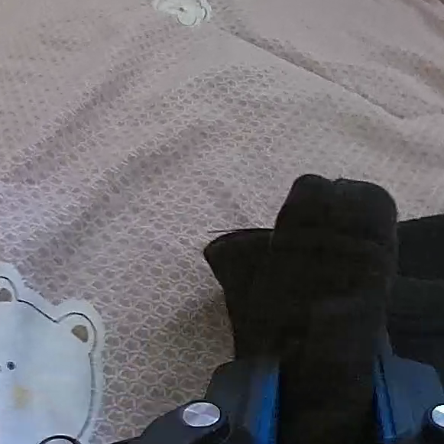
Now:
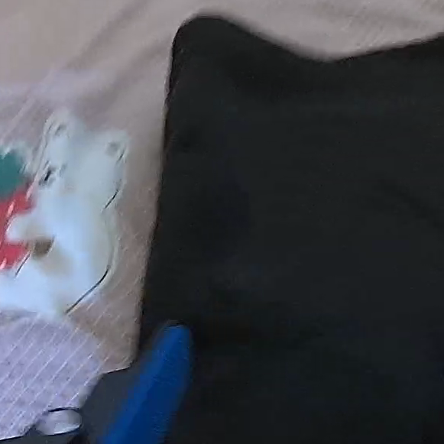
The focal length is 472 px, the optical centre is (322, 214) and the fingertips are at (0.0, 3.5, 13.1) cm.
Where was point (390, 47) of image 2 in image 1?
out of view
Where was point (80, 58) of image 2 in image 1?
[39, 156]
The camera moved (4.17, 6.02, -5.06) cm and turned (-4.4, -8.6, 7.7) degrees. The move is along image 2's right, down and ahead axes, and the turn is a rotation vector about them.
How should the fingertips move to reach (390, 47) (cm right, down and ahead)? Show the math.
Match in image 1: out of view, so can't triangulate
Depth by eye ≈ 22.0 cm
Right of the camera ≈ 3.3 cm
Down from the camera ≈ -8.2 cm
From the fingertips = (right, down, depth) − fingertips = (3.3, -8.2, 22.0) − (0.0, 3.5, 13.1) = (3.3, -11.7, 8.9) cm
Would closing now pinch that exact spot? no
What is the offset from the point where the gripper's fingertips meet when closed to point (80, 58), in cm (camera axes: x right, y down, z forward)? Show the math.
Match in image 1: (39, 156)
Lens distortion: too large to triangulate
Depth by eye ≈ 20.9 cm
Right of the camera ≈ -12.4 cm
Down from the camera ≈ -8.0 cm
From the fingertips = (right, down, depth) − fingertips = (-12.4, -8.0, 20.9) − (0.0, 3.5, 13.1) = (-12.4, -11.5, 7.8) cm
Would closing now pinch that exact spot? no
